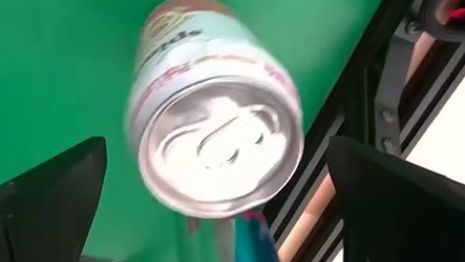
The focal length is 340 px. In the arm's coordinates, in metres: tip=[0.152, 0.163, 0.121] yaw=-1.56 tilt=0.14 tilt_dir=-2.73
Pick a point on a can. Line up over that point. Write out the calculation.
Can: at (216, 135)
Spot straight below the gripper: (221, 139)
Error right in the picture ≈ -0.002 m
Error up in the picture ≈ 0.002 m
Picture right, in the arm's axes = (cos(yaw), sin(yaw)) = (cos(-1.56), sin(-1.56)) = (0.011, -1.000)
Picture up, in the arm's axes = (-sin(yaw), cos(yaw)) = (1.000, 0.011)
Move = error right * picture right + error up * picture up = -0.002 * (0.011, -1.000) + 0.002 * (1.000, 0.011) = (0.002, 0.002) m
Target = tip + move = (0.152, 0.163) + (0.002, 0.002) = (0.154, 0.165) m
Length of the move = sqrt(0.002^2 + 0.002^2) = 0.003 m
Lined up already (within 0.02 m)? 0.003 < 0.02, so yes
